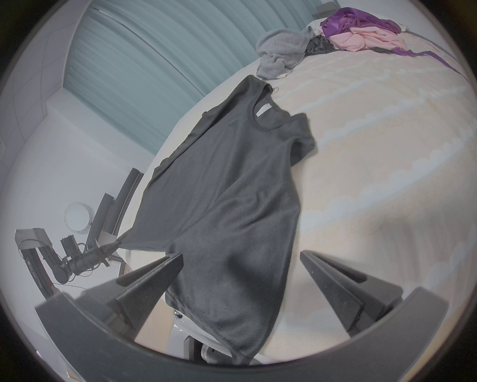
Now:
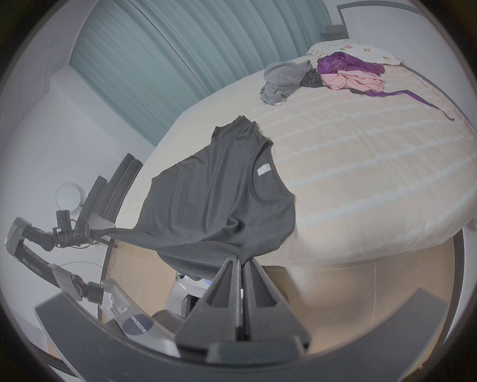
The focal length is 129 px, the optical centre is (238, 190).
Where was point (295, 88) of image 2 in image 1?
[300, 58]
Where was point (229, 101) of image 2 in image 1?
[222, 93]
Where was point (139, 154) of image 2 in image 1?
[144, 168]
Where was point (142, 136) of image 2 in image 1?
[145, 149]
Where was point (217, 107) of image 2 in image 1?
[210, 103]
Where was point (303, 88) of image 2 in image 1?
[311, 56]
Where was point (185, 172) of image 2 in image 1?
[166, 187]
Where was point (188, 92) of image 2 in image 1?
[184, 98]
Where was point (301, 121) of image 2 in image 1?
[325, 85]
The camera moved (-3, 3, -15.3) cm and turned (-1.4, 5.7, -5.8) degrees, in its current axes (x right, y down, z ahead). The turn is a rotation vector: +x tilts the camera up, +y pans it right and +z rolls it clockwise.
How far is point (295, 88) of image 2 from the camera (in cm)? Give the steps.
Match in image 1: (300, 58)
Lens distortion: too large to triangulate
Estimated depth ≈ 41.9 cm
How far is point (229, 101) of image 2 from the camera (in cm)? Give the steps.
Match in image 1: (222, 93)
Lens distortion: too large to triangulate
Estimated depth ≈ 70.1 cm
